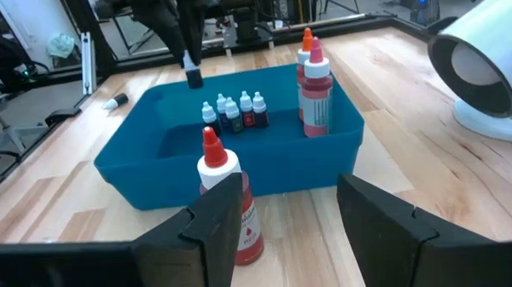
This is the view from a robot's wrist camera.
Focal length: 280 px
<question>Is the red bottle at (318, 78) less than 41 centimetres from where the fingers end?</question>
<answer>yes</answer>
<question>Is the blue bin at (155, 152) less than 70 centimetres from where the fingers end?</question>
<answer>yes</answer>
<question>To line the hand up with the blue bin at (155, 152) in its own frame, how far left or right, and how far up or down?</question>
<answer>15.5 centimetres left and 9.5 centimetres down</answer>
